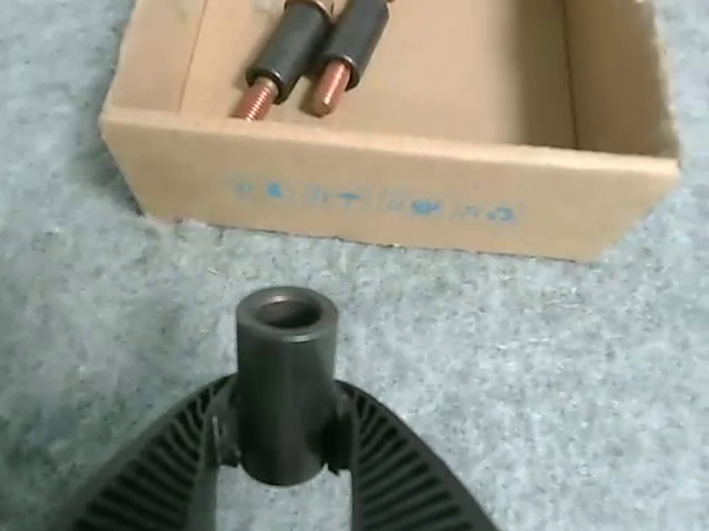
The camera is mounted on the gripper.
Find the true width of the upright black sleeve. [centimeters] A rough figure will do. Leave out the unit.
2
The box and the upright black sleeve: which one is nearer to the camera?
upright black sleeve
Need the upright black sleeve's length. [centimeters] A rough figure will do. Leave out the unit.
4
